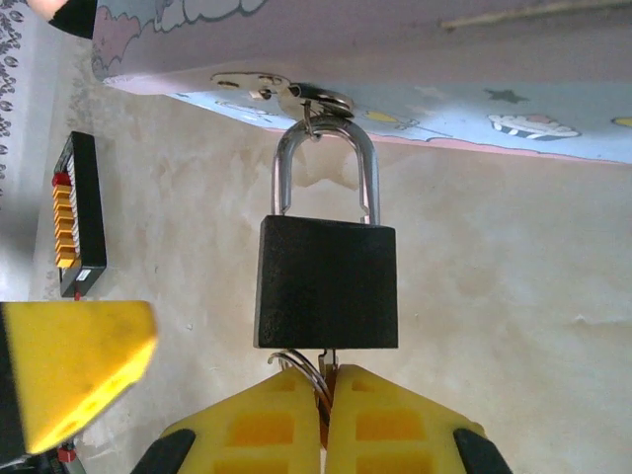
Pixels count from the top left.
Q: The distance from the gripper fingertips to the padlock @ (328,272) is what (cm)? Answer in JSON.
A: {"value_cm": 3.0}
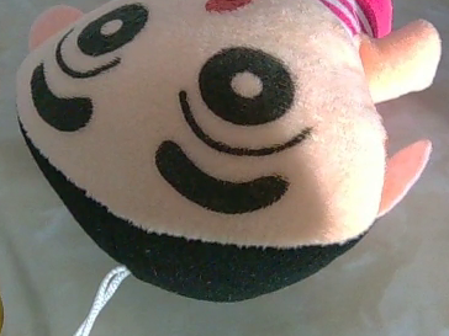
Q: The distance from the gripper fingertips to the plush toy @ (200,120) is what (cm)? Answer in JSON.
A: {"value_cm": 4.2}
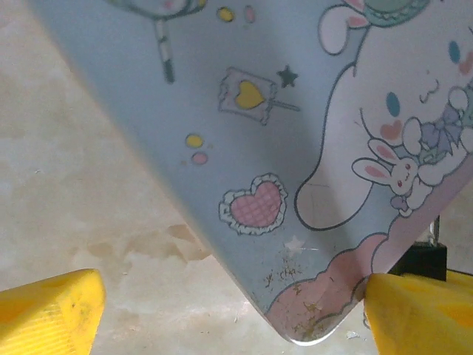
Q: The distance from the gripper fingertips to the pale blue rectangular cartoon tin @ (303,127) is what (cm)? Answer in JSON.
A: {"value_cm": 5.4}
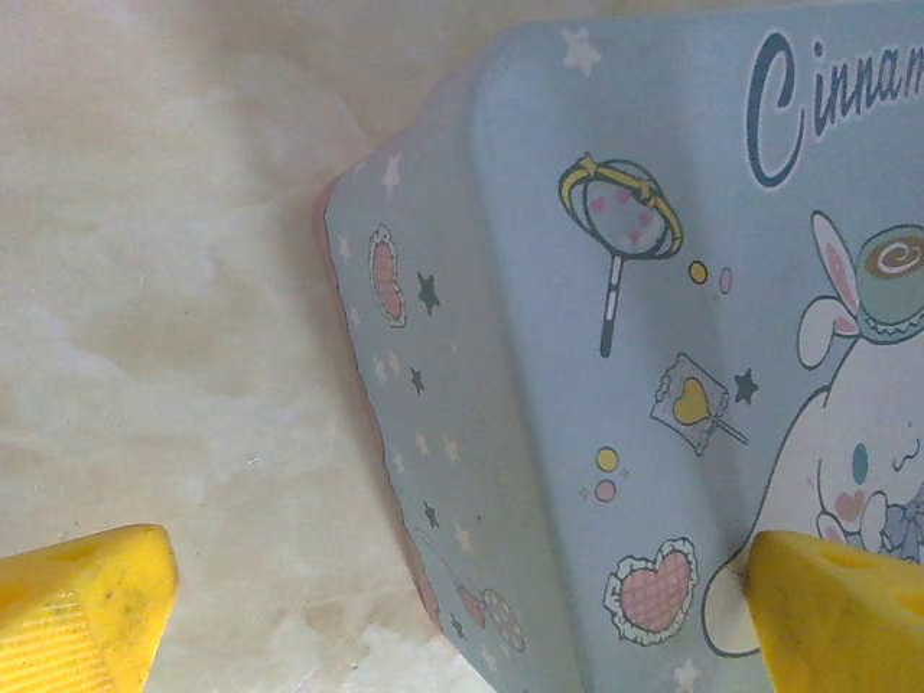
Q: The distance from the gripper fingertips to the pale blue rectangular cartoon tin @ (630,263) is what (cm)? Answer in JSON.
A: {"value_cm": 5.4}
